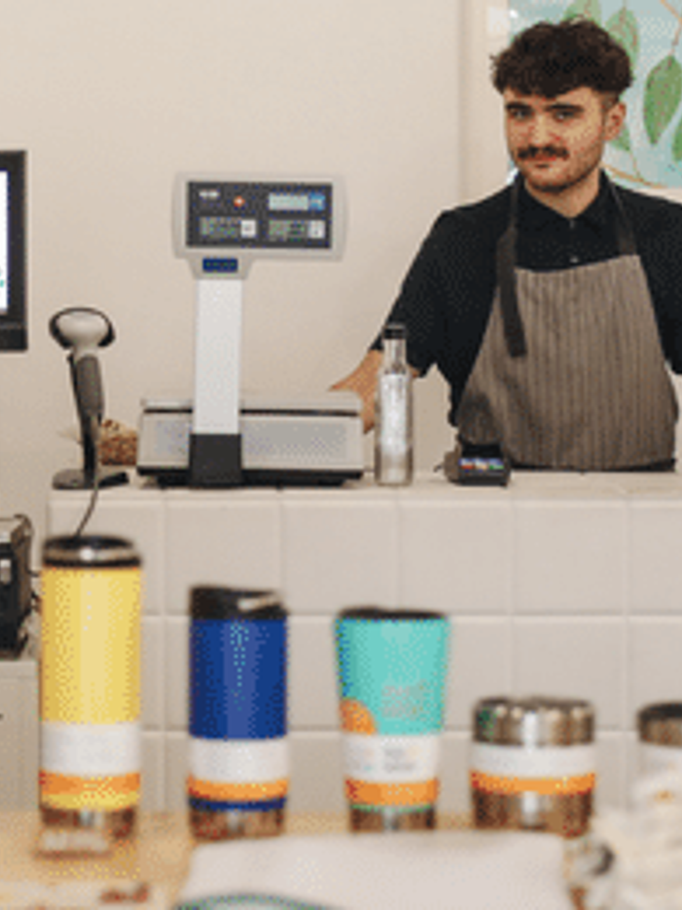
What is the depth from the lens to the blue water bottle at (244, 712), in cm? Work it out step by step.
Opposite edges: (237, 587), (237, 838)
Actual size across the line of sight ≈ 18.8 cm
Size in the image = 838 − 587 = 251 px
Focal length ≈ 1800 px
Distance = focal length × actual size ÷ size in the image = 1800 × 18.8 ÷ 251 = 134.8 cm
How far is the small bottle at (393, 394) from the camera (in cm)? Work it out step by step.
Opposite edges: (393, 323), (393, 486)
Actual size across the line of sight ≈ 18.3 cm
Size in the image = 486 − 323 = 163 px
Distance = focal length × actual size ÷ size in the image = 1800 × 18.3 ÷ 163 = 202.1 cm
